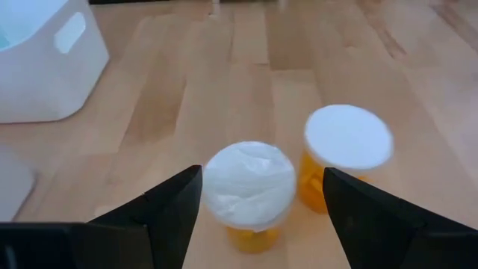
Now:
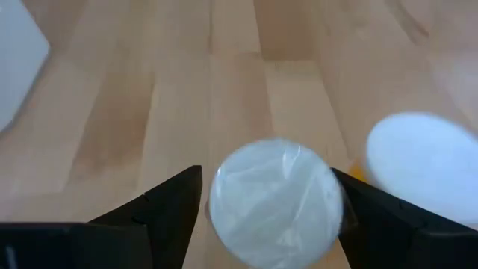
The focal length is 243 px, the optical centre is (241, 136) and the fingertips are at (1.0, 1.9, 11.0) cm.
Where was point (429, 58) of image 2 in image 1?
[405, 71]
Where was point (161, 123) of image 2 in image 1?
[189, 111]
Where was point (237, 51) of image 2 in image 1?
[250, 62]
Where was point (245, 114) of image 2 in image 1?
[253, 106]
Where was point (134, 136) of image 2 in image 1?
[169, 119]
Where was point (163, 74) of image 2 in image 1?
[192, 77]
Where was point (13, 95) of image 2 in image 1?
[85, 86]
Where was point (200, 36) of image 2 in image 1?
[222, 51]
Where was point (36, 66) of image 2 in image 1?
[101, 68]
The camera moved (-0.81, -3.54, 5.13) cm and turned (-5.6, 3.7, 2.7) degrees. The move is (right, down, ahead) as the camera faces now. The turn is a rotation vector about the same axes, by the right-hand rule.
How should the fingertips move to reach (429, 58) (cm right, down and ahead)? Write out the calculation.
Same point in image 1: (405, 71)
Lens distortion: small
With the camera's turn undone = (405, 71) rotated by (5.6, -3.7, -2.7) degrees = (384, 41)
Parallax in x = 384 - 429 = -45 px
Pixels from centre = 384 - 241 = 143 px
Depth = (focal length × move right - pixels from centre × move ahead) / parallax = (243 × (-0.81) - 143 × 5.13) / (-45) = (-196.83 - 733.59) / (-45) = -930.42 / (-45) = 20.7 cm
Right of the camera ≈ 16.3 cm
Down from the camera ≈ -6.8 cm
Offset = (right, down, depth) - fingertips = (16.3, -6.8, 20.7) - (1.0, 1.9, 11.0) = (15.3, -8.7, 9.7) cm
Between the fingers? no
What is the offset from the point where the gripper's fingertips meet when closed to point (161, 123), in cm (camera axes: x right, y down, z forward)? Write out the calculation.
Same point in image 1: (189, 111)
Lens distortion: small
With the camera's turn undone = (189, 111) rotated by (5.6, -3.7, -2.7) degrees = (170, 89)
Parallax in y = 89 - 123 = -34 px
Pixels from centre = 89 - 136 = -47 px
Depth = (focal length × move down - pixels from centre × move ahead) / parallax = (243 × (-3.54) - (-47) × 5.13) / (-34) = (-860.22 - (-241.11)) / (-34) = -619.11 / (-34) = 18.2 cm
Right of the camera = (x - centre x) × depth / focal length = (161 - 241) × 18.2 / 243 = -6.0 cm
Down from the camera = (y - centre y) × depth / focal length = (123 - 136) × 18.2 / 243 = -1.0 cm
Offset = (right, down, depth) - fingertips = (-6.0, -1.0, 18.2) - (1.0, 1.9, 11.0) = (-7.0, -2.9, 7.2) cm
Between the fingers? no
